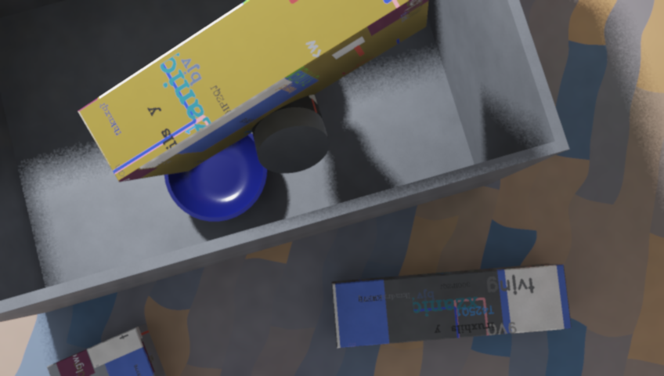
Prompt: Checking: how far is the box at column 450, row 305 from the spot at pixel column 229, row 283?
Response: 17.8 centimetres.

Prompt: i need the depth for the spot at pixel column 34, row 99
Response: 49.5 centimetres.

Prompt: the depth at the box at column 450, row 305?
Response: 44.2 centimetres.

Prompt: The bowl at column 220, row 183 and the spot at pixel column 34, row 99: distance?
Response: 17.5 centimetres.

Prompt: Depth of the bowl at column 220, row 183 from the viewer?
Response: 48.3 centimetres.

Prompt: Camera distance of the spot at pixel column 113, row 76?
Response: 49.8 centimetres.

